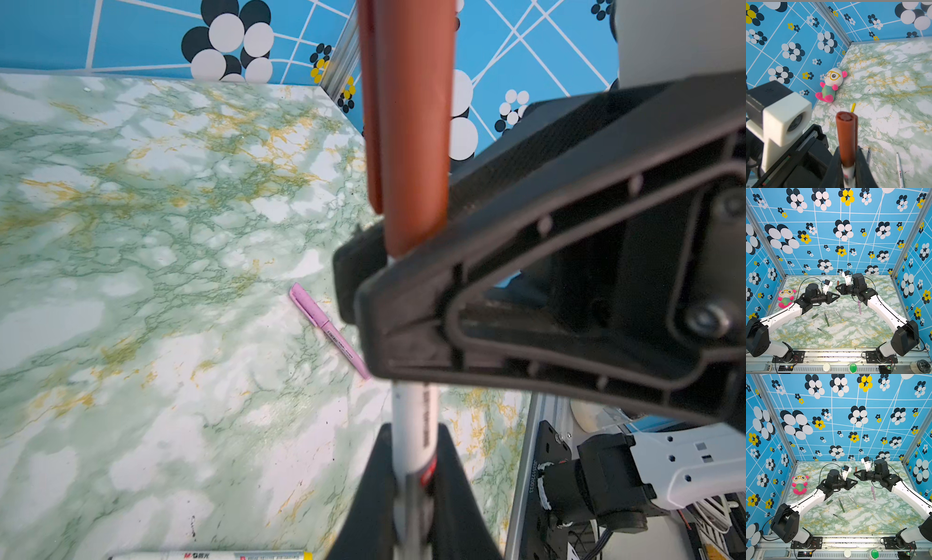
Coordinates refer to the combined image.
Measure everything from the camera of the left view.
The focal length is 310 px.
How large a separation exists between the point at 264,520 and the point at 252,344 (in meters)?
0.137

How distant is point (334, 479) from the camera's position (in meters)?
0.311

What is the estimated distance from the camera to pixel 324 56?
639mm

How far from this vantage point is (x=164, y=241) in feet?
1.115

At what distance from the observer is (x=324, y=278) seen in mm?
419

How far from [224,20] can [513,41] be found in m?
0.461

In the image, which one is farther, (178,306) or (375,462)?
(178,306)

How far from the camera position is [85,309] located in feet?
0.925

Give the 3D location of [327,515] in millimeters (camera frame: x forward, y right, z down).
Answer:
(294, -37, 192)

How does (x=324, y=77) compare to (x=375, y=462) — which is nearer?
(x=375, y=462)

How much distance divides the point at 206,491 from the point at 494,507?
32.1cm

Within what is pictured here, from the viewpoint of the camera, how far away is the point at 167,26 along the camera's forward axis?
428 mm

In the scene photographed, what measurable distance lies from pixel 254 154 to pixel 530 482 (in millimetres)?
581

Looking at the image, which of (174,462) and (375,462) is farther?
(174,462)

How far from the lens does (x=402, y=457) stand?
0.069 meters

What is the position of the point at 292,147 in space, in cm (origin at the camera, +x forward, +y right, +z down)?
(51.7, -12.6, -20.3)

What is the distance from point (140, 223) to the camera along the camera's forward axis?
0.336 m
